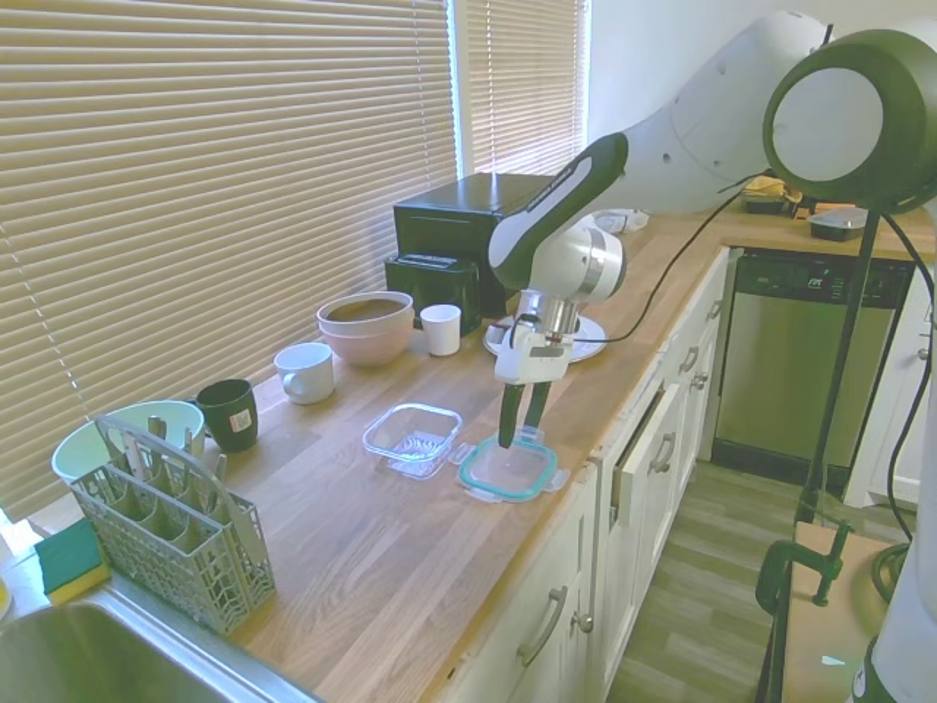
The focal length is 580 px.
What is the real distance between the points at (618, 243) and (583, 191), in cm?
16.9
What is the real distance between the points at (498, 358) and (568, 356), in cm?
18.7
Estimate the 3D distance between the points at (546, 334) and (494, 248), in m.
0.172
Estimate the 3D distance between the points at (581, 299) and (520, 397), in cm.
16.7
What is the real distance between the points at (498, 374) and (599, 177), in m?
0.308
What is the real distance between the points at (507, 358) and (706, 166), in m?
0.354
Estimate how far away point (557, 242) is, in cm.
70.5
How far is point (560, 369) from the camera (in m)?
0.915
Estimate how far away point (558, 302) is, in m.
0.814
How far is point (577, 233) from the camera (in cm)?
72.2
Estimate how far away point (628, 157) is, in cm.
55.7
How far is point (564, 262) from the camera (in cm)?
70.9
